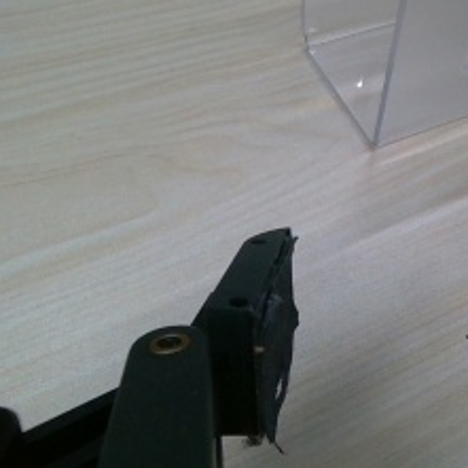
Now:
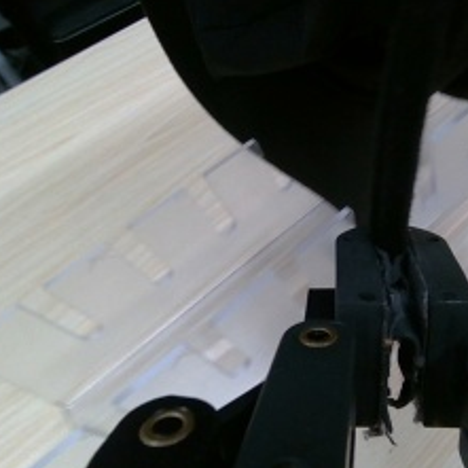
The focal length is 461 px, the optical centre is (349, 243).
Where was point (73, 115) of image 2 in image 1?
out of view
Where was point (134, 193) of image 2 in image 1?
out of view
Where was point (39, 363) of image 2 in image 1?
out of view
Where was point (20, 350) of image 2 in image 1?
out of view
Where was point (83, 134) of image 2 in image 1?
out of view
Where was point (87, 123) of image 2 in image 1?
out of view
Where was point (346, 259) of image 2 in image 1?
on the gripper
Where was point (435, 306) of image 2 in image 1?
on the gripper
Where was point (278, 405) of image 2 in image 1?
on the gripper
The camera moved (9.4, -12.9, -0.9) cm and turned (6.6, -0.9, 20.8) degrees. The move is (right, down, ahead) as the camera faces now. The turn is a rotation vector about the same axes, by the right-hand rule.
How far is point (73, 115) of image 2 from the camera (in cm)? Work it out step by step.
Same point in image 1: out of view, so can't triangulate
Depth by eye ≈ 36.5 cm
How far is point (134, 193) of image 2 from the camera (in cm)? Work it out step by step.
Same point in image 1: out of view, so can't triangulate
Depth by eye ≈ 30.4 cm
